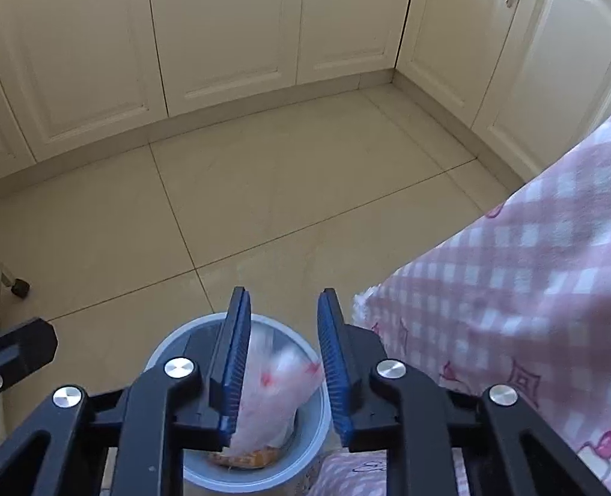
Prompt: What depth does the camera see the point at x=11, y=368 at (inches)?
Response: 3.6 in

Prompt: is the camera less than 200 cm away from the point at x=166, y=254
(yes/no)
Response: yes

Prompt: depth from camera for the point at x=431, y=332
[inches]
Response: 10.7 in

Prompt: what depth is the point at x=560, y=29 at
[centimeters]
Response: 65.9 cm

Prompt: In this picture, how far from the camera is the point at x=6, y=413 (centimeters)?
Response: 56.6 cm

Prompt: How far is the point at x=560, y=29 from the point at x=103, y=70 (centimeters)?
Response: 120.4 cm

